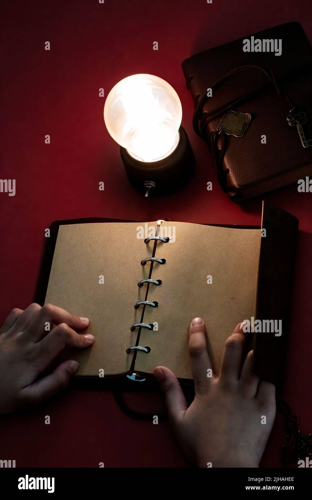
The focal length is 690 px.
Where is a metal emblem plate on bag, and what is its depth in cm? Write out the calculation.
Location: (234, 123)
Opposite edges: (217, 128), (251, 118)
Apparent size = √((251 − 217)² + (128 − 118)²) = 35 px
Actual size ≈ 4.0 cm
Depth = focal length × actual size ÷ apparent size = 690 × 4.0 ÷ 35 = 78.9 cm
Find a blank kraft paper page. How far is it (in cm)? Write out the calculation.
Location: (198, 294)
Opposite edges: (150, 372), (231, 228)
Apparent size = √((231 − 150)² + (372 − 228)²) = 165 px
Actual size ≈ 17.2 cm
Depth = focal length × actual size ÷ apparent size = 690 × 17.2 ÷ 165 = 71.9 cm
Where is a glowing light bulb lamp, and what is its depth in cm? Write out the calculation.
Location: (149, 133)
Opposite edges: (130, 77), (169, 191)
Apparent size = √((169 − 130)² + (191 − 77)²) = 120 px
Actual size ≈ 13.3 cm
Depth = focal length × actual size ÷ apparent size = 690 × 13.3 ÷ 120 = 76.5 cm
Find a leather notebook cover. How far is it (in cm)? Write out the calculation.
Location: (175, 290)
Opposite edges: (37, 292), (289, 288)
Apparent size = √((289 − 37)² + (292 − 288)²) = 252 px
Actual size ≈ 26.5 cm
Depth = focal length × actual size ÷ apparent size = 690 × 26.5 ÷ 252 = 72.6 cm
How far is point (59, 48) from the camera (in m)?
0.918
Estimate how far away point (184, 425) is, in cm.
67.7
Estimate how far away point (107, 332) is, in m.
0.727
